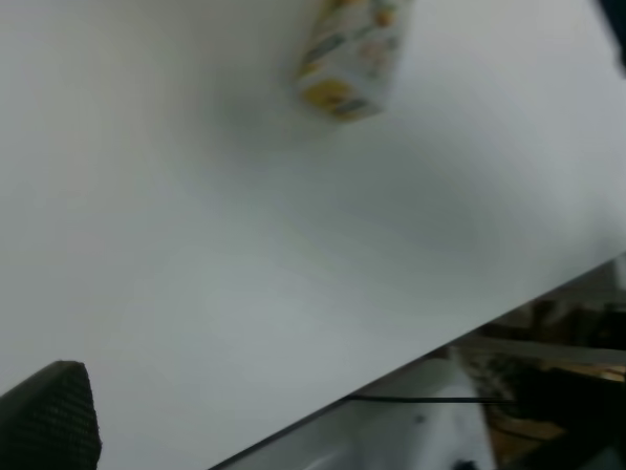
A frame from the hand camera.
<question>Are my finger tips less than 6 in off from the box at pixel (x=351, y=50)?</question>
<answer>no</answer>
